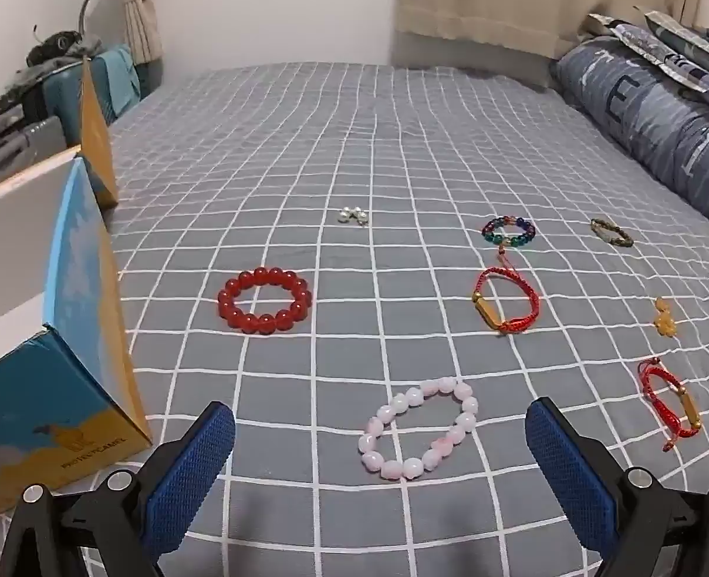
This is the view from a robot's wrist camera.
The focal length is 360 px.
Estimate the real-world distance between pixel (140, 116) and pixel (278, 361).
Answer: About 0.960 m
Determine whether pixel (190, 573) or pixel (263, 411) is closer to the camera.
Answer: Pixel (190, 573)
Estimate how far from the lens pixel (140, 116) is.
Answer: About 0.806 m
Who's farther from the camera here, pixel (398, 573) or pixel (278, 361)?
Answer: Pixel (278, 361)
